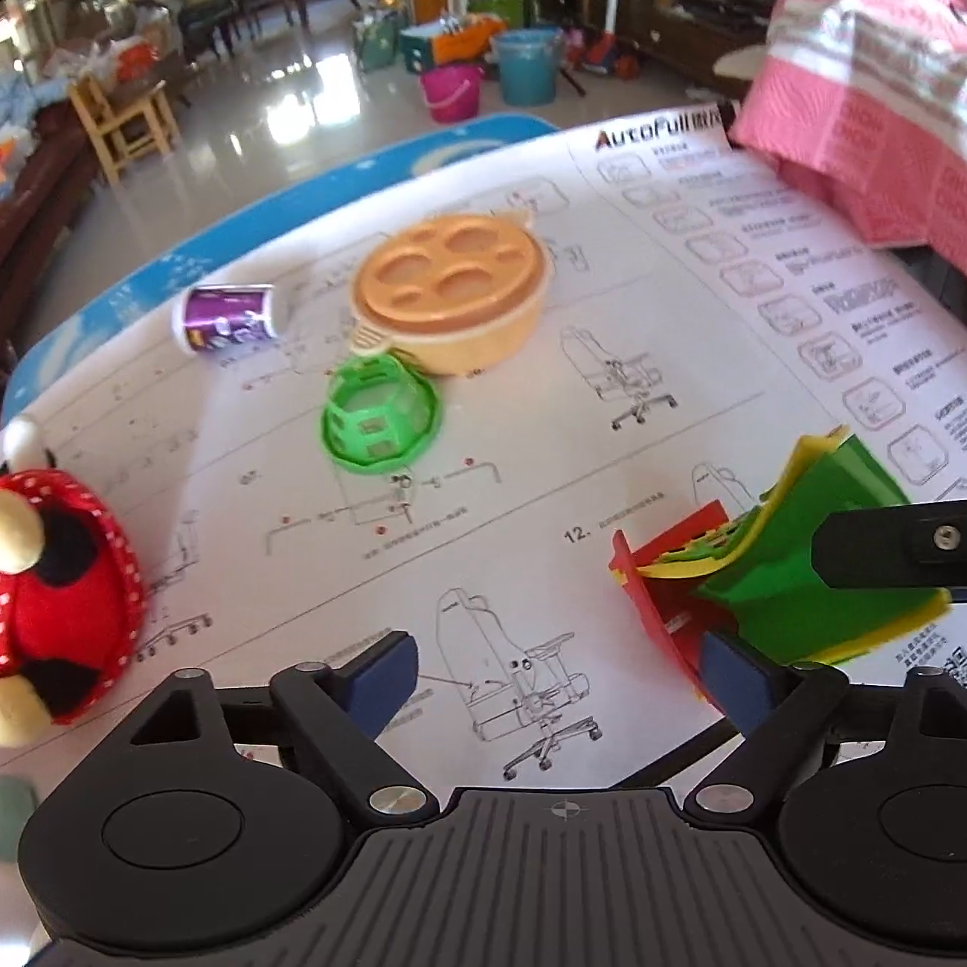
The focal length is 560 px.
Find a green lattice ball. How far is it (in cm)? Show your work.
Location: (379, 416)
Endpoints: (376, 472), (384, 351)
Apparent size = sqrt((384 - 376)^2 + (472 - 351)^2) = 121 px
True size ≈ 5.7 cm
Distance = focal length * true size / apparent size = 560 * 5.7 / 121 = 26.4 cm
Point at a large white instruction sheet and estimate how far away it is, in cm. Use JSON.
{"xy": [508, 476], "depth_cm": 25.9}
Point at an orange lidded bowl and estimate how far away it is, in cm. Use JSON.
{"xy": [457, 291], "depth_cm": 25.6}
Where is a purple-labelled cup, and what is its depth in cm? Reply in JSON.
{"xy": [230, 319], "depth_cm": 27.6}
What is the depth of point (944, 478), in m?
0.26
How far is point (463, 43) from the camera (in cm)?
160.3
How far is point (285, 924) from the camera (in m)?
0.04
